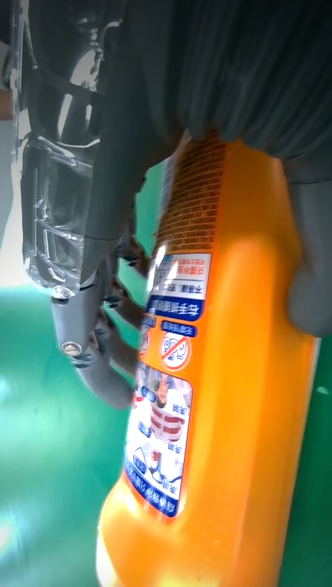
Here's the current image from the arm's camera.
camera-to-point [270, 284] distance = 10.7 cm.
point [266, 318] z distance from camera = 10.7 cm.
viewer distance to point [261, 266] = 10.8 cm.
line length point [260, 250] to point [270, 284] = 1.3 cm.
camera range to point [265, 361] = 10.6 cm.
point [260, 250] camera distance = 10.9 cm.
